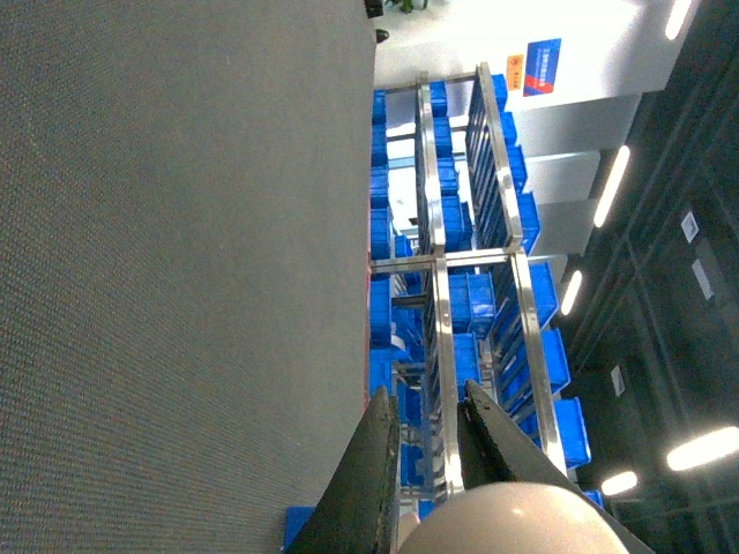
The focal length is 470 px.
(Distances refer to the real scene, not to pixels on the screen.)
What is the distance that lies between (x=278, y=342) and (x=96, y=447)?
22.4 centimetres

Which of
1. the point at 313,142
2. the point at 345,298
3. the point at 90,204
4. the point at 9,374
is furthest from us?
the point at 345,298

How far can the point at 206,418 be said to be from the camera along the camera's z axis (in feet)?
0.92

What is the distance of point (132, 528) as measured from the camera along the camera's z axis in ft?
0.69

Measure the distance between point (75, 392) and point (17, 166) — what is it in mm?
87

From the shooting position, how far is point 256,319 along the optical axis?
36.7cm

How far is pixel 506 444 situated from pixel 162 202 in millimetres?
230

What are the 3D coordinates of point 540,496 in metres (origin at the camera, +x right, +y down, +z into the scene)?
(0.024, 0.031, 0.067)

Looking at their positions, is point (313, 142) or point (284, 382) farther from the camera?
point (313, 142)

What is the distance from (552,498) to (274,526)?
37.0cm

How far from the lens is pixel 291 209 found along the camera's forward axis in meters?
0.48

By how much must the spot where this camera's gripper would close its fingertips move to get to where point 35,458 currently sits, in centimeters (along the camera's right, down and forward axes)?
(-13.1, 3.8, 6.2)

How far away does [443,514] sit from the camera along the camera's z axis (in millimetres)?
67

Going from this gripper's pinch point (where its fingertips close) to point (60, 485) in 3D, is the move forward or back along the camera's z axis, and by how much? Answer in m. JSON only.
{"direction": "forward", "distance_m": 0.073}

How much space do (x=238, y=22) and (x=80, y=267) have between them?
268mm

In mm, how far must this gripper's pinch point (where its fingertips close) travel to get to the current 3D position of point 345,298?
617

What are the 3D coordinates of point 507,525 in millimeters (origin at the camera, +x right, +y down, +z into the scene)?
(20, 38, 72)

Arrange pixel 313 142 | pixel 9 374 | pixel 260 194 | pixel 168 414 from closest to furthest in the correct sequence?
1. pixel 9 374
2. pixel 168 414
3. pixel 260 194
4. pixel 313 142

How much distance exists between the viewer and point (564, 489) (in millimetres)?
69

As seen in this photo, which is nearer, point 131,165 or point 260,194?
point 131,165

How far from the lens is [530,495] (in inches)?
2.67

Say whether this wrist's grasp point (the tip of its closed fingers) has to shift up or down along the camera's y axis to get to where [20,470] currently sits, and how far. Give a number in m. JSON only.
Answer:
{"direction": "down", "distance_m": 0.040}

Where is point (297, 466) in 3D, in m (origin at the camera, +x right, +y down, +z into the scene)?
(-0.080, 0.173, 0.445)

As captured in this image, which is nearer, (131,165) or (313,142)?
(131,165)

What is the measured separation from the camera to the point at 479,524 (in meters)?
0.08

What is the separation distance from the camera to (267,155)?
41.4cm

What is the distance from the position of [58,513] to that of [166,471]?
0.224 ft
